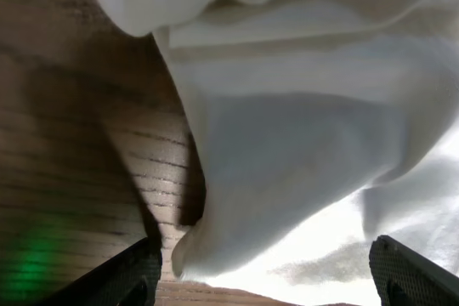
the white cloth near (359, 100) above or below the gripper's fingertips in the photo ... Above.
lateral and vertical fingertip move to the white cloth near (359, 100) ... 0.027 metres right; 0.051 metres up.
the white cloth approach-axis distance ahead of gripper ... 0.006 metres.
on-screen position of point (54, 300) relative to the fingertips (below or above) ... Below.
